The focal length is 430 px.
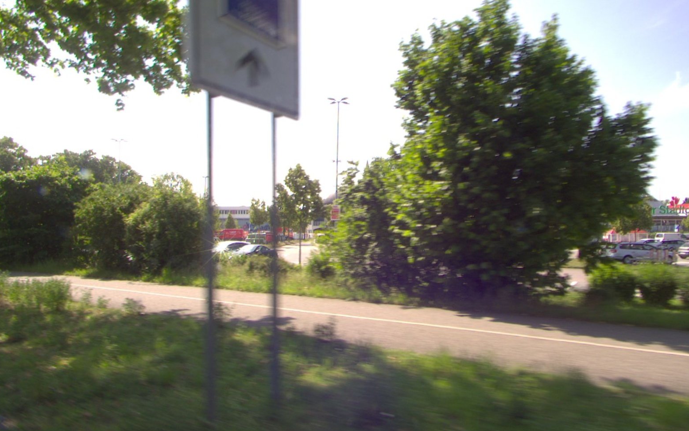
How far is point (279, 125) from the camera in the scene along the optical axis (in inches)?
140

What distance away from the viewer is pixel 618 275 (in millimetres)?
12390

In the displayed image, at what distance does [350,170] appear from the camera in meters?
12.9

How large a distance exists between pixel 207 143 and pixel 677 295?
1397cm

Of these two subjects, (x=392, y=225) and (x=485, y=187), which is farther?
(x=392, y=225)

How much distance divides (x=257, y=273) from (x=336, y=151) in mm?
22995

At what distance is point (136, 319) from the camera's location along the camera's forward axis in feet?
25.6

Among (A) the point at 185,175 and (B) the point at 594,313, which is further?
(A) the point at 185,175

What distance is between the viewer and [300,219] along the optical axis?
2380 cm

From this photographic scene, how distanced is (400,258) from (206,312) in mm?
5195

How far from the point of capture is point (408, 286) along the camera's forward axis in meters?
10.8

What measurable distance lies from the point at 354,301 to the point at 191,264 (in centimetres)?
885

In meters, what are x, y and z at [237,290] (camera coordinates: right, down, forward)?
(-3.08, 2.07, 12.51)

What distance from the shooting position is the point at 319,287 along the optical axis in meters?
11.6

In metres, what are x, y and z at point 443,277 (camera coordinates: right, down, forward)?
(2.28, 1.37, 9.88)

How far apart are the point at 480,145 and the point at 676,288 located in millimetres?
7474

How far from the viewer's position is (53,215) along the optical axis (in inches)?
951

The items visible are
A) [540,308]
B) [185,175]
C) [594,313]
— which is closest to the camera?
[594,313]

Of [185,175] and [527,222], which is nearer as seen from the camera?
[527,222]

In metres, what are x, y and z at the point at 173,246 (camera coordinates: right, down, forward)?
(-6.35, 1.12, 16.27)

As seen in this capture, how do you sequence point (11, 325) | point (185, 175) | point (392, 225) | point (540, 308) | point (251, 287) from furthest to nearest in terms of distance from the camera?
1. point (185, 175)
2. point (251, 287)
3. point (392, 225)
4. point (540, 308)
5. point (11, 325)

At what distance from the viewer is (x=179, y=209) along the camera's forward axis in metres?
16.6

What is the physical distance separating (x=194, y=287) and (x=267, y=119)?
433 inches
